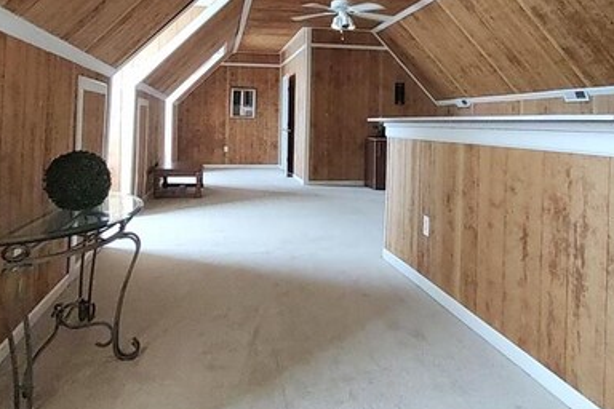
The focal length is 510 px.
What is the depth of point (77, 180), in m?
2.143
